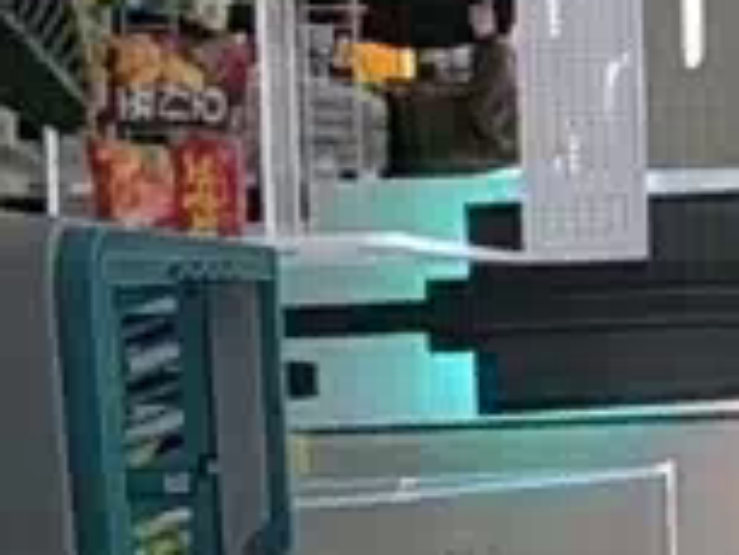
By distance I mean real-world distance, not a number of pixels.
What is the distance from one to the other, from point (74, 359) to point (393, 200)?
212.1cm

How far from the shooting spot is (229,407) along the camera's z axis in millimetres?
601

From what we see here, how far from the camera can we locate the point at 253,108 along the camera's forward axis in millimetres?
1663

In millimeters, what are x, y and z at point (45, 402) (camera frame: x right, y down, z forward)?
(-90, 36, 307)

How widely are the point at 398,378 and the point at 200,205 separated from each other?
35.34 inches

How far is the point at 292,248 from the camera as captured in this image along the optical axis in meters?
1.360

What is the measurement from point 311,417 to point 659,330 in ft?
3.298

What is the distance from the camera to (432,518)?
2.350m

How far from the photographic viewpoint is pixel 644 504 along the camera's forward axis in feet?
7.529

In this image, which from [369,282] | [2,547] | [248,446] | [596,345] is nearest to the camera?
[2,547]

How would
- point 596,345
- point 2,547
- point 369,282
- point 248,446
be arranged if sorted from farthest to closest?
point 369,282
point 596,345
point 248,446
point 2,547

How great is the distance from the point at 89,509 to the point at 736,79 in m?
5.777

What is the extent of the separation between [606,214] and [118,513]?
1.364 meters

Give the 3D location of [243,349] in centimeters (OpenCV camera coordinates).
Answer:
(-6.8, 4.2, 60.1)

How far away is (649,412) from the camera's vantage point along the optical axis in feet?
7.622

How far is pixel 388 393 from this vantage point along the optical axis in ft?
7.806

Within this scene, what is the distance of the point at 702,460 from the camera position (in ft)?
7.505

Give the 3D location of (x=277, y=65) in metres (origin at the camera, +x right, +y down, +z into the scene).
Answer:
(-0.121, -0.293, 1.528)

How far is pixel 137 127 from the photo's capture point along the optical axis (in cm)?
160.2

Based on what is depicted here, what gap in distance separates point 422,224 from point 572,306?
890 millimetres

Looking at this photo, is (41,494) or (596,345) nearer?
(41,494)

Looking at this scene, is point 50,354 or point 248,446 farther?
point 248,446
